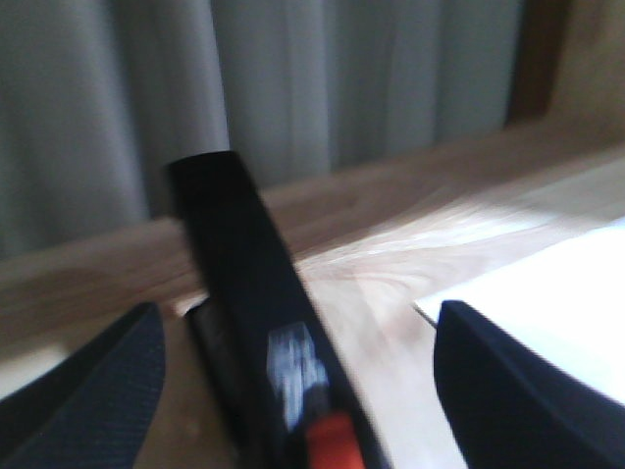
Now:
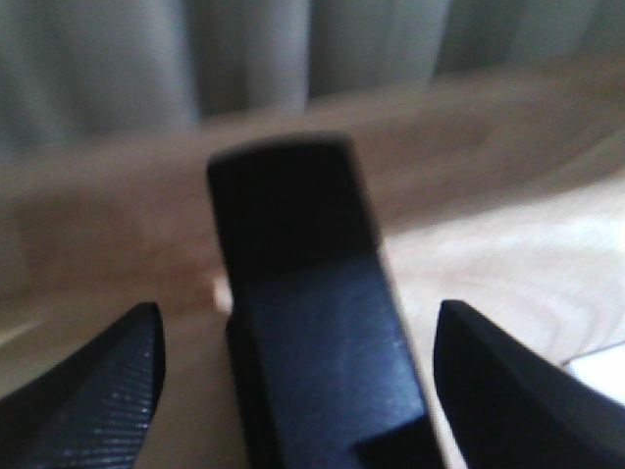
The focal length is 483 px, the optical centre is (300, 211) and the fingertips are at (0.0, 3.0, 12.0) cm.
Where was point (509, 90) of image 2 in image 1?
[371, 173]
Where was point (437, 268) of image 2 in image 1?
[328, 273]
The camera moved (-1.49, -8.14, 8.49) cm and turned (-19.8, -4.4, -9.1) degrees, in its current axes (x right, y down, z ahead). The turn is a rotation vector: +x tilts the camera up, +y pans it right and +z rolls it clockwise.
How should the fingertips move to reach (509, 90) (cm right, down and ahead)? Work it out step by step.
In image 1: (371, 173)
Lens distortion: small
Corrected for the turn = (371, 173) rotated by (19.8, 4.4, 9.1) degrees = (438, 8)
Shift in y = 8 − 90 = -82 px
Pixels from centre = 8 − 211 = -203 px
Depth = (focal length × move down − pixels from centre × move ahead) / shift = (483 × (-8.14) − (-203) × 8.49) / (-82) = (-3931.62 − (-1723.47)) / (-82) = -2208.15 / (-82) = 26.9 cm
Right of the camera = (x − centre x) × depth / focal length = (509 − 300) × 26.9 / 483 = 11.6 cm
Down from the camera = (y − centre y) × depth / focal length = (90 − 211) × 26.9 / 483 = -6.7 cm
From the fingertips = (right, down, depth) − fingertips = (11.6, -6.7, 26.9) − (0.0, 3.0, 12.0) = (11.6, -9.7, 14.9) cm
Is that point where the fingertips would close? no
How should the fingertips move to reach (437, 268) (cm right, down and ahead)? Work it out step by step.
In image 1: (328, 273)
Lens distortion: small
Corrected for the turn = (328, 273) rotated by (19.8, 4.4, 9.1) degrees = (369, 111)
Shift in y = 111 − 268 = -157 px
Pixels from centre = 111 − 211 = -100 px
Depth = (focal length × move down − pixels from centre × move ahead) / shift = (483 × (-8.14) − (-100) × 8.49) / (-157) = (-3931.62 − (-849)) / (-157) = -3082.62 / (-157) = 19.6 cm
Right of the camera = (x − centre x) × depth / focal length = (437 − 300) × 19.6 / 483 = 5.6 cm
Down from the camera = (y − centre y) × depth / focal length = (268 − 211) × 19.6 / 483 = 2.3 cm
From the fingertips = (right, down, depth) − fingertips = (5.6, 2.3, 19.6) − (0.0, 3.0, 12.0) = (5.6, -0.7, 7.6) cm
Is that point where the fingertips would close? no
